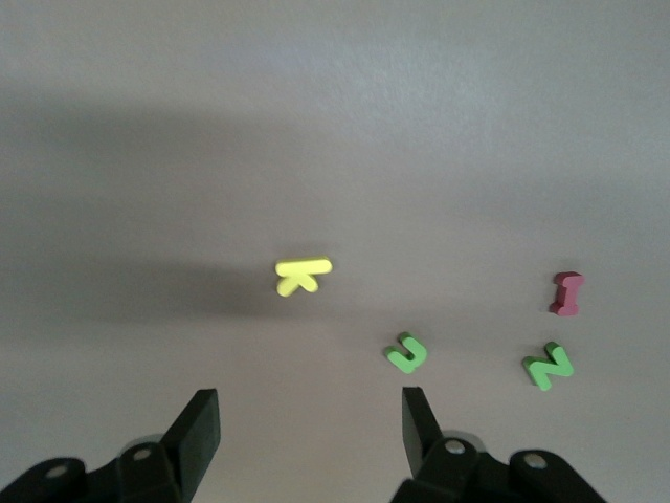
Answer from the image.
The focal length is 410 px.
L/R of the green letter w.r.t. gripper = Right
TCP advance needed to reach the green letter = 12.3 centimeters
